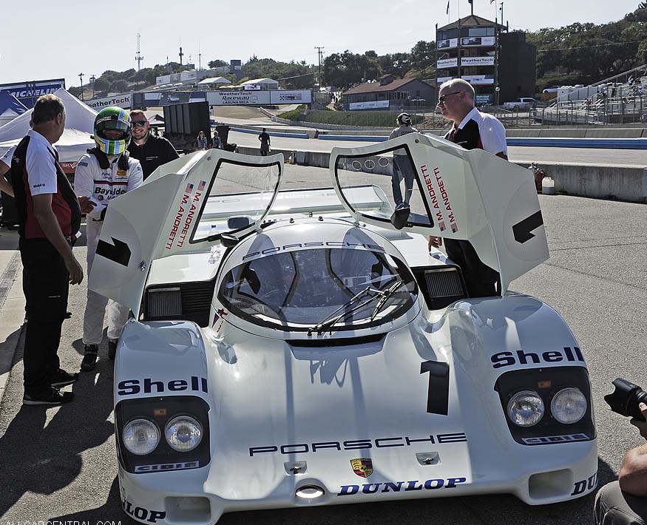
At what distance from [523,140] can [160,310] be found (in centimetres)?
3548

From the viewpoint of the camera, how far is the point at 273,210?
23.1 ft

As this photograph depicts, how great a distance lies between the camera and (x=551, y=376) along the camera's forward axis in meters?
3.80

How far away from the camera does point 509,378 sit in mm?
3859

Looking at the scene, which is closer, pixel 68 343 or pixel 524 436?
pixel 524 436

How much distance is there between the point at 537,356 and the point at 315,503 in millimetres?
1404

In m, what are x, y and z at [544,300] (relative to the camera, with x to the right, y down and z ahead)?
(2.37, 0.41, 8.04)

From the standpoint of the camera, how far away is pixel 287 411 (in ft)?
12.6

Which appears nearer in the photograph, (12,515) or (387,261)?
(12,515)

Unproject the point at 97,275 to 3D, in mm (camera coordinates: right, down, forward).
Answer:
(-1532, 88, 5107)

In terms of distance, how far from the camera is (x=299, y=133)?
6495 cm

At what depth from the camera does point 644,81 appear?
59.7 meters

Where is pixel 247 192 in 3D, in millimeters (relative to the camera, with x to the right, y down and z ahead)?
(-710, -651, 7009)

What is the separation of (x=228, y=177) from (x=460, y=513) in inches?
177

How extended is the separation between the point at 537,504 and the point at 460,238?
2248 mm

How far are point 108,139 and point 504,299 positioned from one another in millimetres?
3437

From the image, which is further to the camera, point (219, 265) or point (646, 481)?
point (219, 265)

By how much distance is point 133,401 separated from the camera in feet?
12.0

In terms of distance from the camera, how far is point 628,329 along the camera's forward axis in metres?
6.78

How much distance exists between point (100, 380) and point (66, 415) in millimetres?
733

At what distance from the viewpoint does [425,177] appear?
5405 millimetres

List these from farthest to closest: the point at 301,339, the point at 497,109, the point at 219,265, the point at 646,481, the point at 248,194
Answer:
the point at 497,109 → the point at 248,194 → the point at 219,265 → the point at 301,339 → the point at 646,481

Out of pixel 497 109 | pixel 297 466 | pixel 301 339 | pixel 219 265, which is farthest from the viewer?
pixel 497 109
